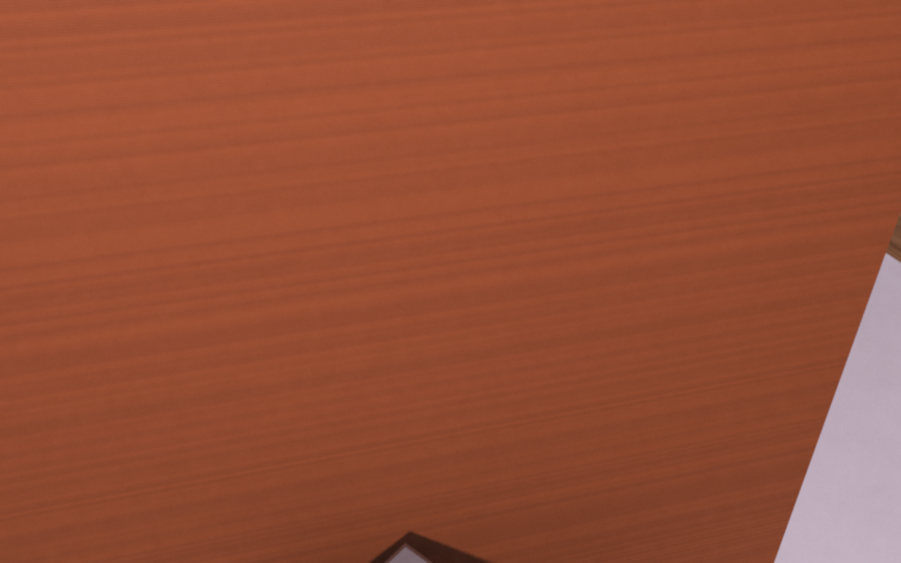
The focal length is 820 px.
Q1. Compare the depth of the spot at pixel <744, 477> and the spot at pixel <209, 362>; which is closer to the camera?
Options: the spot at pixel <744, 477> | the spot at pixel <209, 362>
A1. the spot at pixel <209, 362>

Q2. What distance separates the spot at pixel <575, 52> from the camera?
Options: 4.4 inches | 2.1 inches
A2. 4.4 inches

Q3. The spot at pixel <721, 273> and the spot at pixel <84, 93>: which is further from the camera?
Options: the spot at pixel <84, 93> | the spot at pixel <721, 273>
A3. the spot at pixel <721, 273>

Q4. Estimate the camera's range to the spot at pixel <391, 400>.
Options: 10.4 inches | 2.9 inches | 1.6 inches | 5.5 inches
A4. 5.5 inches

